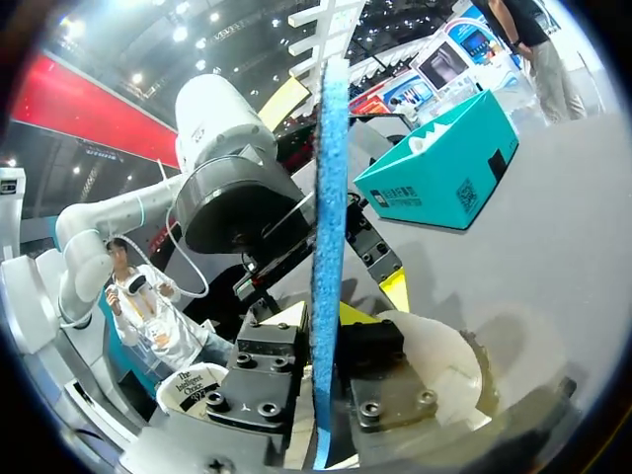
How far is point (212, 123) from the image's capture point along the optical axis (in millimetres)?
165

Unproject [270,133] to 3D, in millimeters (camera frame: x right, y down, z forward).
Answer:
(-51, -95, 193)

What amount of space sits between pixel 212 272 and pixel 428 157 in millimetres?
2699

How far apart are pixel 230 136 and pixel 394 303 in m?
0.190

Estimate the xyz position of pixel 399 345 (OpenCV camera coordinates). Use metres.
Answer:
(0.031, 0.047, 0.069)

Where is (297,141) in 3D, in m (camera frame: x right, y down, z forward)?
(-0.288, -1.087, 2.492)

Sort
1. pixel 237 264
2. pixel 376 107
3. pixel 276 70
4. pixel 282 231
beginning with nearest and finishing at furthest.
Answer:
pixel 282 231, pixel 237 264, pixel 276 70, pixel 376 107

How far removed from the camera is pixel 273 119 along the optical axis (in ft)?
19.398

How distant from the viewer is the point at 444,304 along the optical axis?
201 millimetres

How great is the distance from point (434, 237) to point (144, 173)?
7.299 m

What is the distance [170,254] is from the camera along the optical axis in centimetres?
242.3

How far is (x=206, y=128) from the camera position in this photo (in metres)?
0.165

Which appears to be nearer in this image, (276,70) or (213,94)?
(213,94)

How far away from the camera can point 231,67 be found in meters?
4.279

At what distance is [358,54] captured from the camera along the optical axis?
566.7cm

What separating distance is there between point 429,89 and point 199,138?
8080 mm

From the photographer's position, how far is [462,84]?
396.4 centimetres

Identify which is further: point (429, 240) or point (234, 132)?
point (429, 240)

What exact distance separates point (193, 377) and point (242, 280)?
99mm

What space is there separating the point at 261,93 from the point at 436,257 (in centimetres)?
735.4

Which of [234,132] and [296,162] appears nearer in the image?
[234,132]

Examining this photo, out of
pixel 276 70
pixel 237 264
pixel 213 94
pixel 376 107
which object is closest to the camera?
pixel 213 94

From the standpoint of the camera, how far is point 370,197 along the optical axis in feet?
1.840
